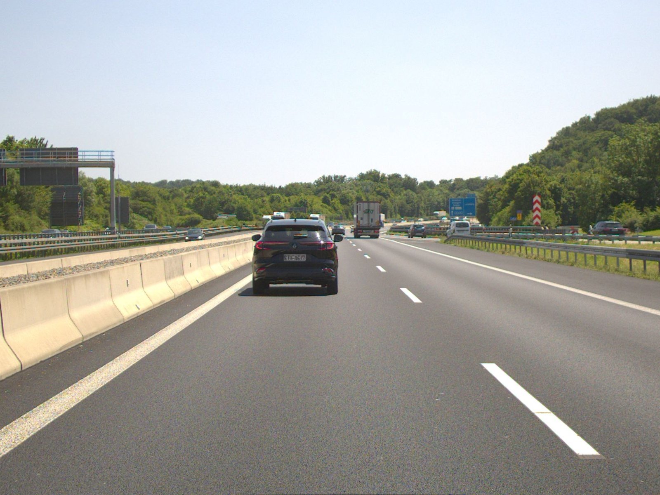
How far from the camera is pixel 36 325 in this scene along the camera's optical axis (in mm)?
15244

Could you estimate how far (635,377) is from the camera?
44.5 feet

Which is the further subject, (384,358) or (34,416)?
(384,358)

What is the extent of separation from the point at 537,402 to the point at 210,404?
8.96 feet

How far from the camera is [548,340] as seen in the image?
59.6 ft

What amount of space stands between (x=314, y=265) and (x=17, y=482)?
1984cm

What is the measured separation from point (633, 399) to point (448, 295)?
54.1ft

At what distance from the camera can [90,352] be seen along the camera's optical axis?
16281 millimetres

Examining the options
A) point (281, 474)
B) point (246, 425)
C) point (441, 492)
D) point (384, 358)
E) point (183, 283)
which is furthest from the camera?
point (183, 283)

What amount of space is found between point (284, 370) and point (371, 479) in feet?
19.6

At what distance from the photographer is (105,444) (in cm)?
961

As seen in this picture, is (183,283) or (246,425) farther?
(183,283)

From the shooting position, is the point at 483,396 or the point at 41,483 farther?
the point at 483,396

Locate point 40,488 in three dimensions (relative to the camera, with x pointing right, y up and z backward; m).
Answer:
(-1.64, -1.36, -8.05)

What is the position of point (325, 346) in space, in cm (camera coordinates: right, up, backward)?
(-5, -118, -1701)

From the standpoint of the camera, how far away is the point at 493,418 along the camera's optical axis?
10931 millimetres

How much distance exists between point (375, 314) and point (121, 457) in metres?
14.0

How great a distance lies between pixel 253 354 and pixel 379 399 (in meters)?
3.98

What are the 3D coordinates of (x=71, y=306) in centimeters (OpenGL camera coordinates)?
(-313, -71, -1713)

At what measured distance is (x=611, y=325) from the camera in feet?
67.7

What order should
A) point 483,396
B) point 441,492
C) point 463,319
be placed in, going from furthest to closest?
point 463,319
point 483,396
point 441,492

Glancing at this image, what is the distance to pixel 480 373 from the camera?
14205 millimetres

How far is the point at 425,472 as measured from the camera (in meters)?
8.61
